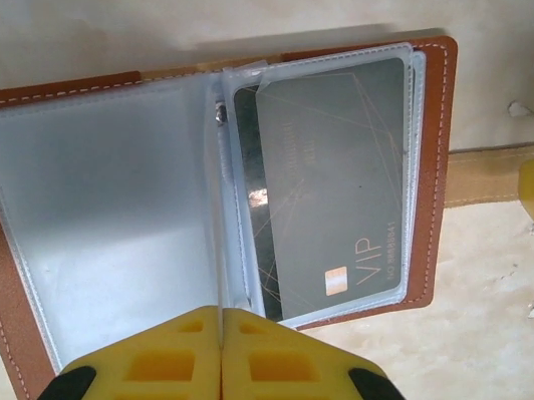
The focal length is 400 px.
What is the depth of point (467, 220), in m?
0.15
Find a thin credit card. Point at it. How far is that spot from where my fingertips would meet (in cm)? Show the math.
Where the fingertips would meet: at (222, 326), depth ≈ 9.4 cm
Thin credit card: at (322, 134), depth ≈ 12.1 cm
Ahead = object depth − fingertip depth = 12.1 − 9.4 = 2.7 cm
Right of the fingertips ≈ 3.1 cm
Down from the fingertips ≈ -4.9 cm
Straight-line distance = √(ahead² + right² + down²) = √(2.7² + 3.1² + (-4.9)²) = 6.4 cm
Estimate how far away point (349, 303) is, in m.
0.15
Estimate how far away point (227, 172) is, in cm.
12.3
